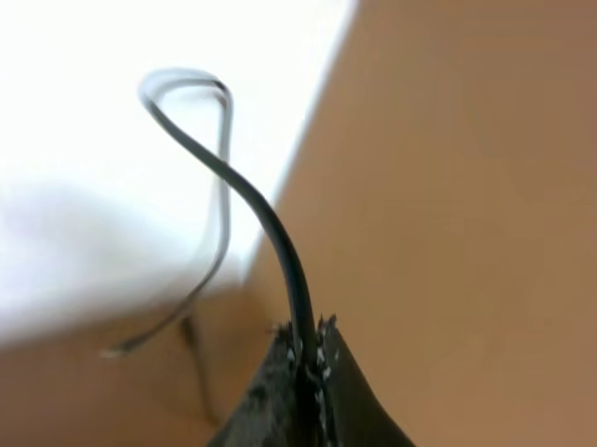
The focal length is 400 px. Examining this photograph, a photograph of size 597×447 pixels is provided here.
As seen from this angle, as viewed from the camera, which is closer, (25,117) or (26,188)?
(25,117)

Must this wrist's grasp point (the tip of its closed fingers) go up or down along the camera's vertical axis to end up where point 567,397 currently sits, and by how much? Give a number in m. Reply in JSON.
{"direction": "down", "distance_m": 0.085}

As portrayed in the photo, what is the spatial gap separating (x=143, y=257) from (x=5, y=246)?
0.124m

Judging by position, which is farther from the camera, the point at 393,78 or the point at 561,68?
the point at 393,78

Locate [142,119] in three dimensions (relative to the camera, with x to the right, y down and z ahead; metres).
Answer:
(-0.121, -0.081, 0.312)

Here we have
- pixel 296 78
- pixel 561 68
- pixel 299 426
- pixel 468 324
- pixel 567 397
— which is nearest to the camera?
pixel 299 426

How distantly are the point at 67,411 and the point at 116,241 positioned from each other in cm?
14.7

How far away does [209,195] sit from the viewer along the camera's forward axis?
1.353ft

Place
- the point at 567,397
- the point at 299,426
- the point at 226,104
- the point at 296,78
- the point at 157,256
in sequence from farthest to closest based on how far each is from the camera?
the point at 157,256 > the point at 296,78 > the point at 226,104 > the point at 567,397 > the point at 299,426

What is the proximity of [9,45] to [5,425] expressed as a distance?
0.912ft

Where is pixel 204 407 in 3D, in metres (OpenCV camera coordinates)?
(-0.088, 0.172, 0.377)

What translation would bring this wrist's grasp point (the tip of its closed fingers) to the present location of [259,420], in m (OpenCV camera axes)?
(-0.006, -0.004, -0.033)

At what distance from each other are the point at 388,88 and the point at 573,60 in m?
0.133

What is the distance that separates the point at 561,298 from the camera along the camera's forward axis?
0.869 ft

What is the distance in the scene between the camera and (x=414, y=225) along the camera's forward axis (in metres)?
0.336

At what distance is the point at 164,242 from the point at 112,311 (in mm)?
91

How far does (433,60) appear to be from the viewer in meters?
0.299

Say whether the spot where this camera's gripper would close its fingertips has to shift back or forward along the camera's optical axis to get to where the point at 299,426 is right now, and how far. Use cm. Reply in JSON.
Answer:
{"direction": "back", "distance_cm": 3.1}

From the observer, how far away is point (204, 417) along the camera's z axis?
373mm

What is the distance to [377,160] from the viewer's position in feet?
1.159

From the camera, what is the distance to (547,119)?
251 millimetres

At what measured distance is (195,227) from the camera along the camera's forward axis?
0.433m

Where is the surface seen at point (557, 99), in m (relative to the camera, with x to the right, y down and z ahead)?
(0.159, -0.076, 0.245)

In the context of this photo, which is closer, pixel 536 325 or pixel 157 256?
pixel 536 325

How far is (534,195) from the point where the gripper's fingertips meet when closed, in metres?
0.236

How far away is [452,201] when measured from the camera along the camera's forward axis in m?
0.309

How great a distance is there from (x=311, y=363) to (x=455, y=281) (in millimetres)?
267
